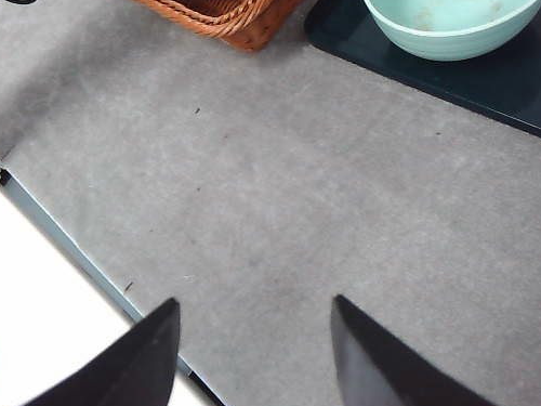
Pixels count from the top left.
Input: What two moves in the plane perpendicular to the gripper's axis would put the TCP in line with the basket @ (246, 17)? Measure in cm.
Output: 0.5 cm to the left and 6.4 cm up
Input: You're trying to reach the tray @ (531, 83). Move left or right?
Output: right
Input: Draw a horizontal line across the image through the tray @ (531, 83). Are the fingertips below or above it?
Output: below
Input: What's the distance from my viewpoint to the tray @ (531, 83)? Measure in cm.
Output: 31.9 cm
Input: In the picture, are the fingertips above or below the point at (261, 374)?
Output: above
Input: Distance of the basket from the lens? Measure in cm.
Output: 35.9 cm
